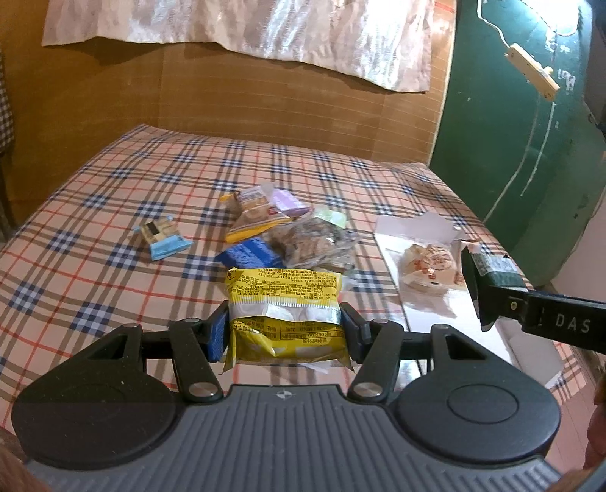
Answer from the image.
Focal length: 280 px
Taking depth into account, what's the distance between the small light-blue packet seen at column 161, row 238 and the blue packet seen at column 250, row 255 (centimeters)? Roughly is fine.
That's roughly 11 centimeters.

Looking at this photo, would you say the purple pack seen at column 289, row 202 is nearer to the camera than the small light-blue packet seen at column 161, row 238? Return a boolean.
false

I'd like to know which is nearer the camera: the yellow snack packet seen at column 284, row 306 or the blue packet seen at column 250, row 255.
Closer: the yellow snack packet

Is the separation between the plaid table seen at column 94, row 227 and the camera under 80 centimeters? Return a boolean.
true

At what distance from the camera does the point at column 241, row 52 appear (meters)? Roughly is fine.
Roughly 0.67 meters.

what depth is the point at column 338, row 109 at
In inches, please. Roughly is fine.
Looks like 33 inches.

